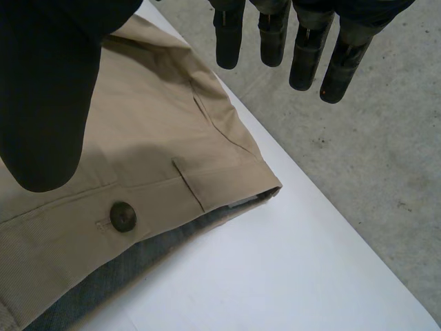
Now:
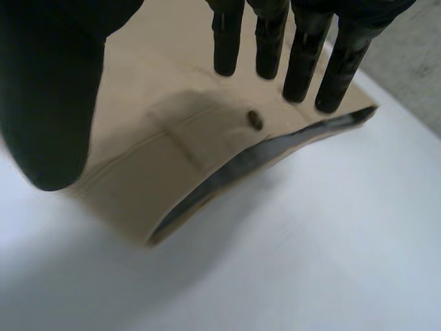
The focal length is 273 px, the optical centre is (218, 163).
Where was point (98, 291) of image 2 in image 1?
out of view
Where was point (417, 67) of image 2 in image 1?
[317, 139]
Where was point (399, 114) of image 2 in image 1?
[301, 182]
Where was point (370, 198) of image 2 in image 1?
[269, 305]
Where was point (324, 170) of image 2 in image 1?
[218, 273]
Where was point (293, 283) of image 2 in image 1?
out of view
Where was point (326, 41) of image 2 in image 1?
[240, 101]
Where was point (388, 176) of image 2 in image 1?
[289, 266]
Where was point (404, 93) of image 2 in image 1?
[306, 160]
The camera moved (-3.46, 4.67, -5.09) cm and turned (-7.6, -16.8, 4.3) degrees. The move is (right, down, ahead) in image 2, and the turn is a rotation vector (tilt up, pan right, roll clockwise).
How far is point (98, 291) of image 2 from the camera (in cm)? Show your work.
Same point in image 1: out of view, so can't triangulate
Depth by eye: about 11.9 cm
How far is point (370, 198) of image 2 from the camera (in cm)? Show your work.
Same point in image 1: (269, 305)
Lens distortion: small
With the camera's turn undone = (269, 305) rotated by (7.6, 16.8, -4.3) degrees = (364, 267)
Disparity in y = 267 - 198 = 69 px
Pixels from centre = 267 - 163 = 104 px
Depth = (focal length * move down - pixels from centre * move ahead) / disparity = (273 * 4.67 - 104 * (-5.09)) / 69 = (1274.91 - (-529.36)) / 69 = 1804.27 / 69 = 26.1 cm
